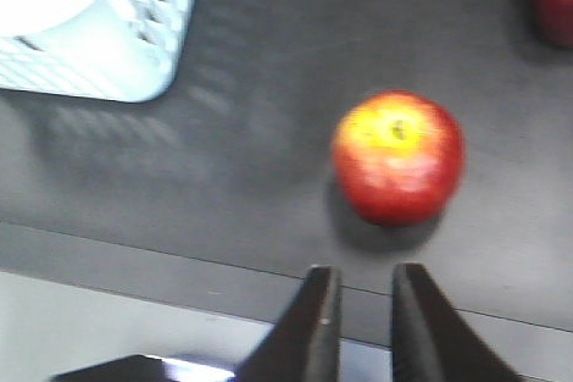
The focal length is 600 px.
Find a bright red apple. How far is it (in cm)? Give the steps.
Pixel: (396, 148)
Endpoints: (383, 93), (417, 221)
Span in pixels = sqrt((417 - 383)^2 + (221 - 93)^2) = 132 px
Actual span: about 7.6 cm
Depth = focal length * actual span / span in pixels = 600 * 7.6 / 132 = 34.5 cm
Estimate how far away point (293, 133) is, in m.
0.425
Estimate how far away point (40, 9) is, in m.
0.298
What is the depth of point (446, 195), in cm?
34.5
